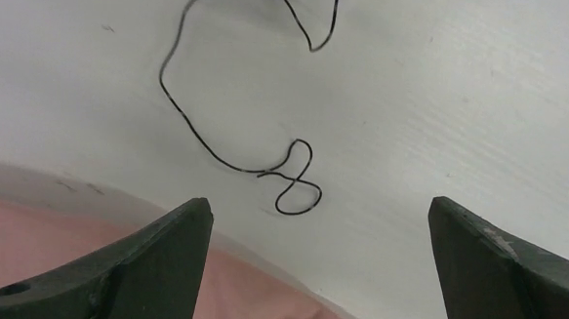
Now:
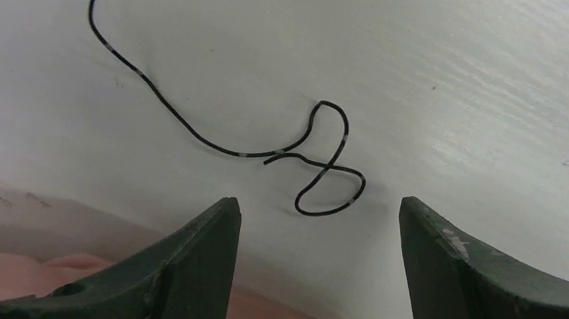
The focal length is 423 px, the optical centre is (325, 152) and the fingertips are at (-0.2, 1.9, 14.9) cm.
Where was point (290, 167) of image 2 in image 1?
[273, 181]
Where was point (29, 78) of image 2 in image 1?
[108, 110]
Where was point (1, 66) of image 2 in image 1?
[89, 101]
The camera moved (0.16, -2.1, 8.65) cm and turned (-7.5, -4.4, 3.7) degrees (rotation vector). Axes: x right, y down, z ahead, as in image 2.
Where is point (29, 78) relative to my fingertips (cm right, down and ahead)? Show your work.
In image 1: (108, 110)
Lens distortion: small
With the camera's turn undone = (108, 110) rotated by (7.5, 4.4, -3.7) degrees = (140, 69)
Parallax in x = 140 - 29 = 111 px
Pixels from centre = 140 - 325 = -185 px
Depth = (focal length × move right - pixels from centre × move ahead) / parallax = (423 × 0.16 - (-185) × 8.65) / 111 = (67.68 - (-1600.25)) / 111 = 1667.93 / 111 = 15.0 cm
Right of the camera = (x - centre x) × depth / focal length = (29 - 325) × 15.0 / 423 = -10.5 cm
Down from the camera = (y - centre y) × depth / focal length = (78 - 152) × 15.0 / 423 = -2.6 cm
Offset = (right, down, depth) - fingertips = (-10.5, -2.6, 15.0) - (-0.2, 1.9, 14.9) = (-10.3, -4.5, 0.1) cm
Between the fingers? no
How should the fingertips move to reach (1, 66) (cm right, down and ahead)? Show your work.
In image 1: (89, 101)
Lens distortion: small
With the camera's turn undone = (89, 101) rotated by (7.5, 4.4, -3.7) degrees = (121, 61)
Parallax in x = 121 - 1 = 120 px
Pixels from centre = 121 - 325 = -204 px
Depth = (focal length × move right - pixels from centre × move ahead) / parallax = (423 × 0.16 - (-204) × 8.65) / 120 = (67.68 - (-1764.6)) / 120 = 1832.28 / 120 = 15.3 cm
Right of the camera ≈ -11.9 cm
Down from the camera ≈ -3.1 cm
Offset = (right, down, depth) - fingertips = (-11.9, -3.1, 15.3) - (-0.2, 1.9, 14.9) = (-11.7, -5.0, 0.4) cm
Between the fingers? no
